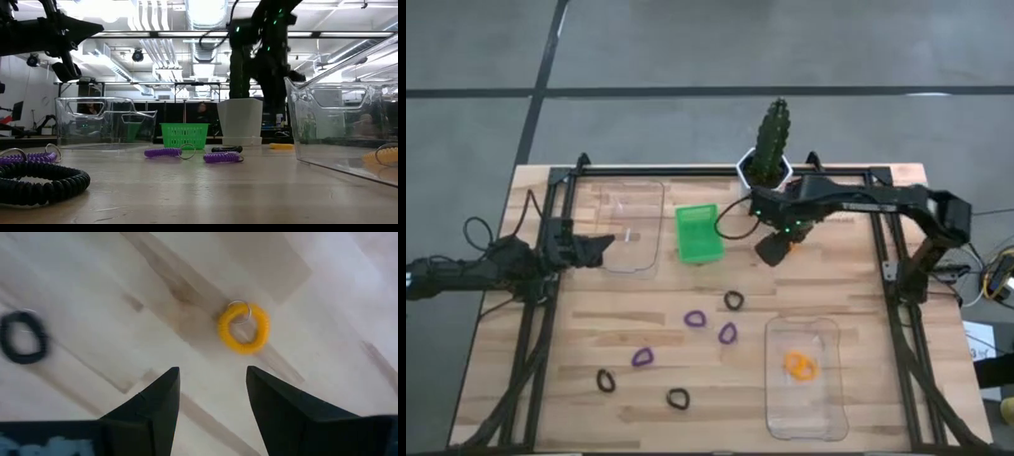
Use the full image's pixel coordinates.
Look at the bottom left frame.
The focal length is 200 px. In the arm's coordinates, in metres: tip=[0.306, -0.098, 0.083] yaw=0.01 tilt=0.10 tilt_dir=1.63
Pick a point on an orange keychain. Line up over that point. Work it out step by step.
Orange keychain: pixel (244, 327)
Going straight down, the gripper lands at: (209, 336)
Offset right in the image ≈ 0.035 m
Offset up in the image ≈ 0.010 m
Image right, in the arm's axes = (cos(yaw), sin(yaw)) = (cos(0.01), sin(0.01)) = (1.000, 0.010)
Image up, in the arm's axes = (-sin(yaw), cos(yaw)) = (-0.010, 1.000)
Move = offset right × image right + offset up × image up = 0.035 × (1.000, 0.010) + 0.010 × (-0.010, 1.000) = (0.035, 0.010) m
New position = tip + move = (0.306, -0.098) + (0.035, 0.010) = (0.341, -0.088) m
Distance to move = √(0.035² + 0.010²) = 0.036 m
Lined up before the move (within 0.02 m)? 0.036 ≥ 0.02, so no
